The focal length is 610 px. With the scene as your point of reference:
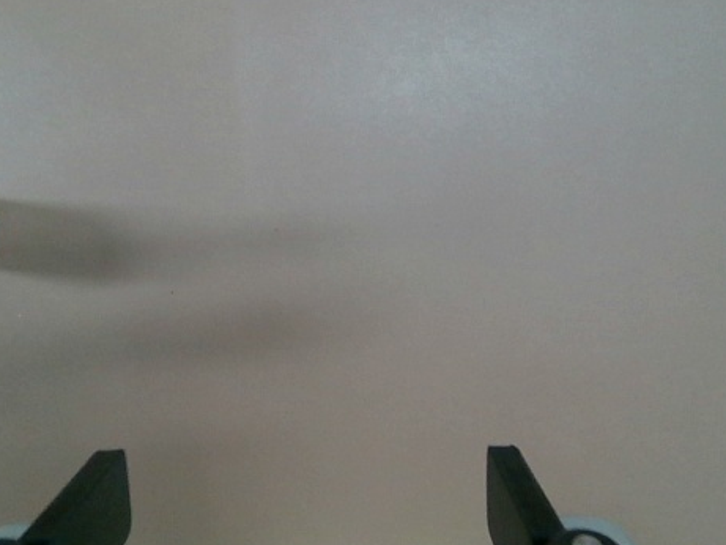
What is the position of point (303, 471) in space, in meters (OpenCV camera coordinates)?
(-0.067, 0.220, 0.686)

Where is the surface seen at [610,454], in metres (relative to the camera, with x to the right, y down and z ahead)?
(0.274, 0.201, 0.691)

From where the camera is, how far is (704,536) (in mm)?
716

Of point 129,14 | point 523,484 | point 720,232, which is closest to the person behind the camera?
point 523,484

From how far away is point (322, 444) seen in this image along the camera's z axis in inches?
26.74

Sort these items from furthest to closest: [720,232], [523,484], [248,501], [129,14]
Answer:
[248,501]
[720,232]
[129,14]
[523,484]

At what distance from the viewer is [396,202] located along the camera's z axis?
2.046 feet

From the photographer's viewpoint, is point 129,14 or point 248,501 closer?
point 129,14

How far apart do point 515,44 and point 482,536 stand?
0.536m

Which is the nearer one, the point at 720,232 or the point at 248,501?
the point at 720,232

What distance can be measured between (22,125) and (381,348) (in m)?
0.434

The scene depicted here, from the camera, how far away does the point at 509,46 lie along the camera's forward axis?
593mm

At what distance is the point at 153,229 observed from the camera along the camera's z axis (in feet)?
2.042

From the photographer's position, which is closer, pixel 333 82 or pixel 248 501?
pixel 333 82

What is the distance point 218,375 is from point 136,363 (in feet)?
0.291

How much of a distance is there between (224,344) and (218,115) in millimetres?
239

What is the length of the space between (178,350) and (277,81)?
0.987 ft

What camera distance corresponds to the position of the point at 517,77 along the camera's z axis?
600 mm

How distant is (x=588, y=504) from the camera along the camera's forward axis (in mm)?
704

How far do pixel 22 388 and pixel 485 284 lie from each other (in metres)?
0.510

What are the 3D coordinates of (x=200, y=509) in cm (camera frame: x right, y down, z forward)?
(-18.2, 26.5, 69.2)

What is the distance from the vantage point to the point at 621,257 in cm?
64.3

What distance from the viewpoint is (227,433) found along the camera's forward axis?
673 mm
